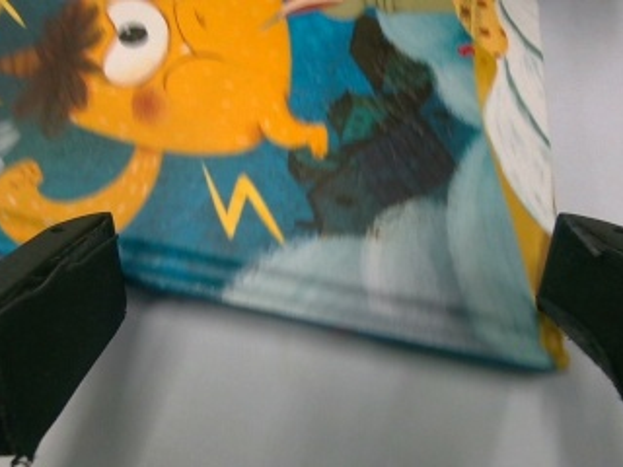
camera range to the book at (281, 146) (cm): 9.9
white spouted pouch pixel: Not in frame
camera depth of the spot at pixel (314, 339) (cm): 8.6
farther from lens, the spot at pixel (152, 22) or the spot at pixel (577, 421): spot at pixel (152, 22)
